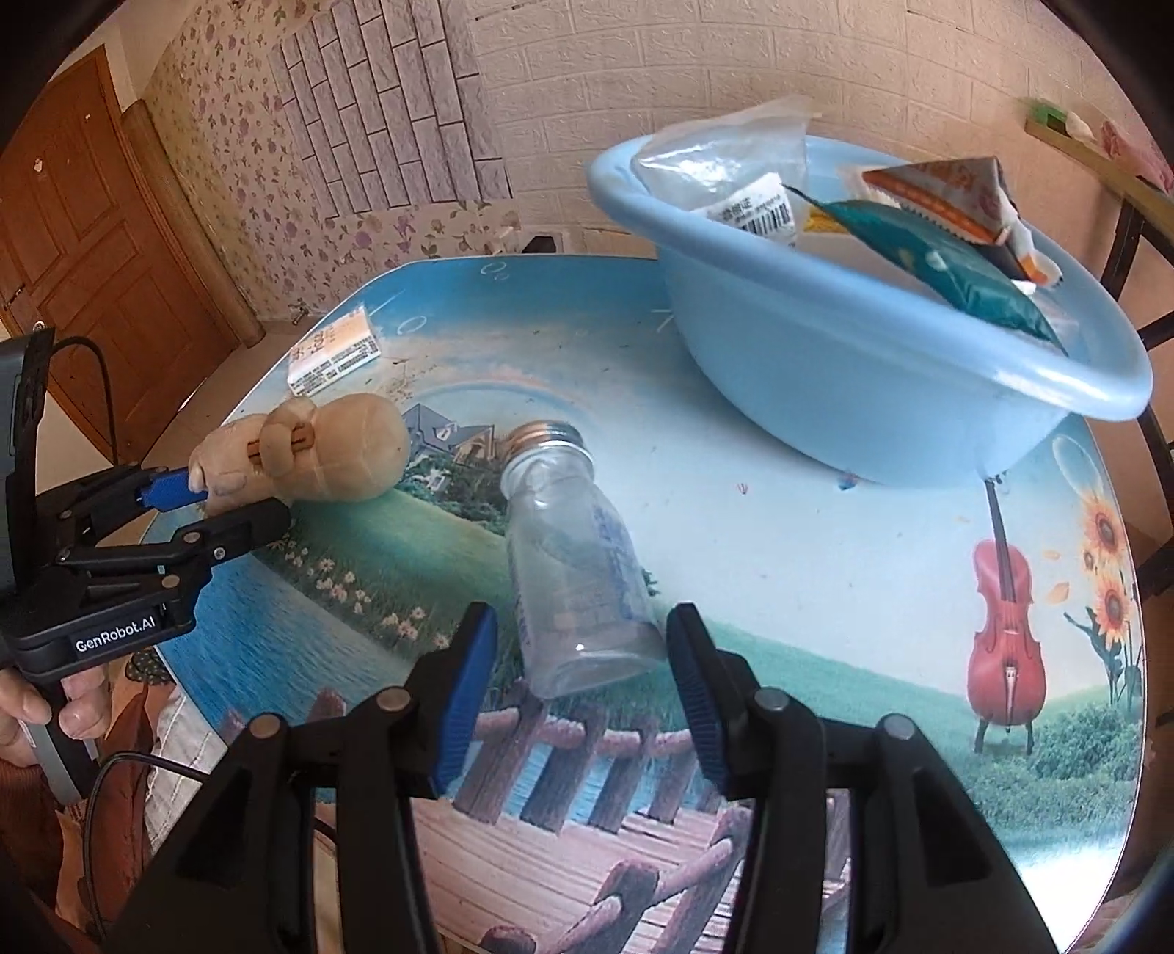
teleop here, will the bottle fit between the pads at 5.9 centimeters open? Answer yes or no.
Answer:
yes
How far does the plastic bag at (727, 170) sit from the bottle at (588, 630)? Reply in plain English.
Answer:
About 13.2 centimeters apart.
